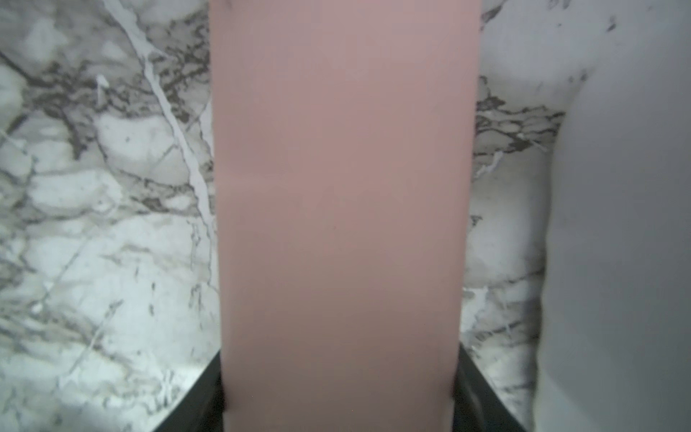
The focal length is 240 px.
Depth reading at the point at (89, 91)?
(a) 0.064m (b) 0.127m (c) 0.090m (d) 0.046m
c
Distance of the point at (105, 21) relative to the point at (203, 264)?
(a) 0.091m (b) 0.059m
a
If I'm looking through this camera, how far away is the point at (166, 132)?
(a) 0.093m (b) 0.048m
a
What is the depth value of the point at (168, 80)?
(a) 0.167m (b) 0.091m
b
